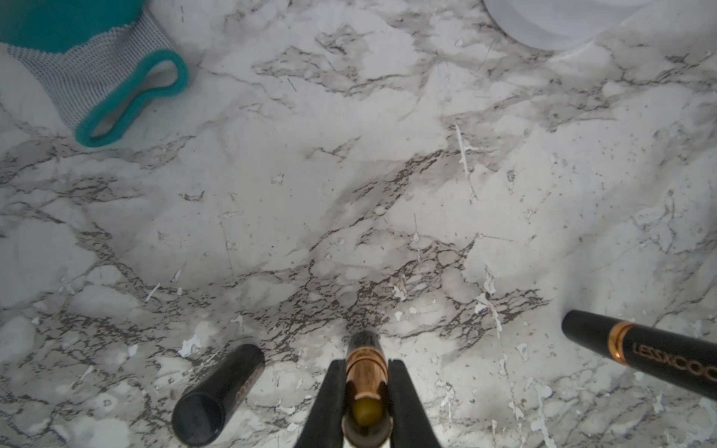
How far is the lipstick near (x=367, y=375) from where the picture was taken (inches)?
3.5 inches.
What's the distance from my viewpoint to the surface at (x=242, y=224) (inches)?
5.7 inches.
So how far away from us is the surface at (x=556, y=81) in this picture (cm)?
16.1 centimetres.
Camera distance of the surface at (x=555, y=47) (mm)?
155 millimetres.
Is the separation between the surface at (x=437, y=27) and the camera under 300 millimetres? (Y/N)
Y.
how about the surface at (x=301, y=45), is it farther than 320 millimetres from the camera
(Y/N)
N.
